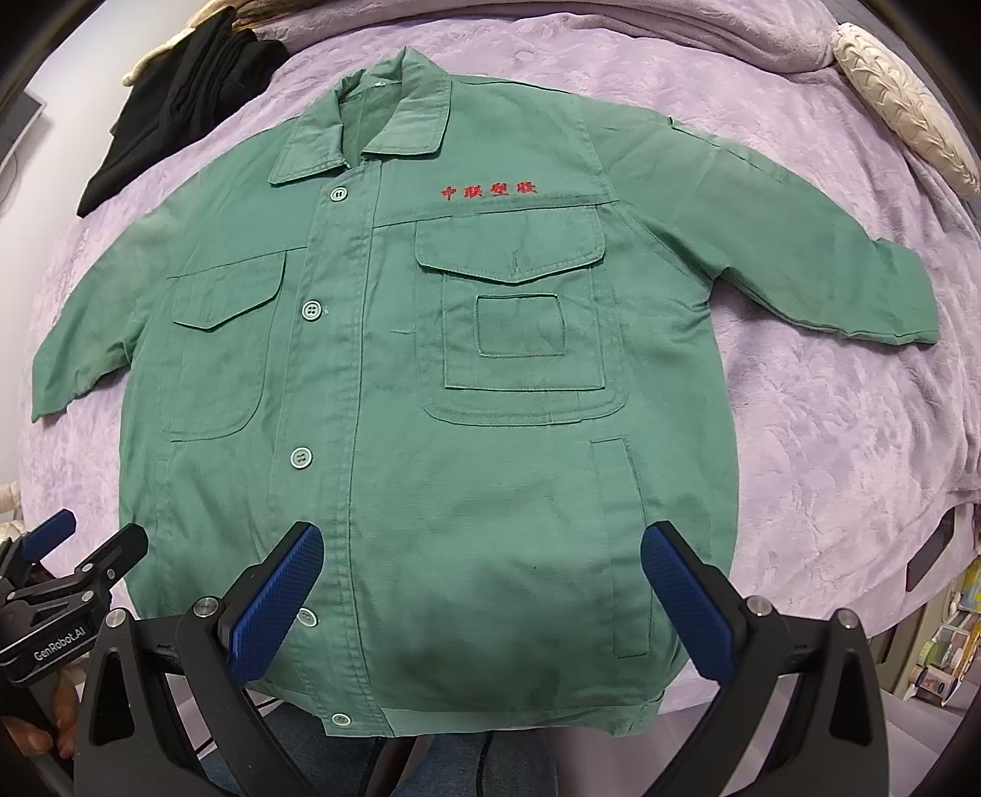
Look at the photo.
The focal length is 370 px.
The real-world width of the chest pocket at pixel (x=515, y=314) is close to 126 millimeters.
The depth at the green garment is 227 millimeters.
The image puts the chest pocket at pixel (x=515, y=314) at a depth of 223 millimeters.
